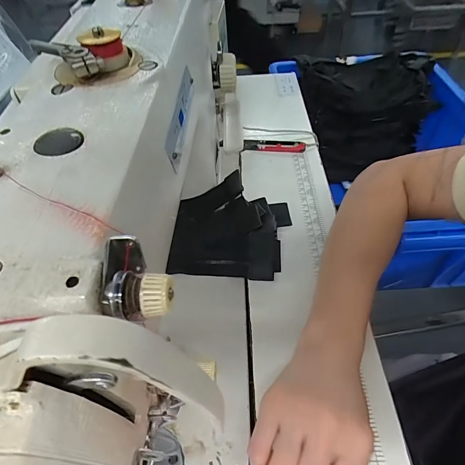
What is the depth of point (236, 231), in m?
0.371
